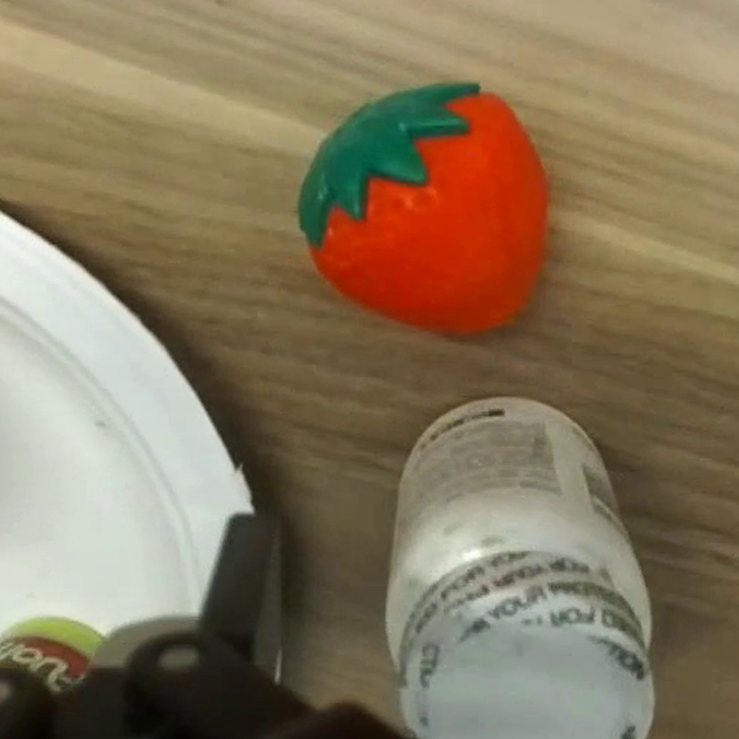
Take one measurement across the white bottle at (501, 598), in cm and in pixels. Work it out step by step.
Physical span: about 4.3 cm
Opposite edges: (387, 618), (641, 574)
Apparent span = sqrt((641 - 387)^2 + (618 - 574)^2) = 258 px
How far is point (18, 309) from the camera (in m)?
0.219
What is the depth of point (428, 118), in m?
0.185
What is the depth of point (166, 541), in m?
0.249
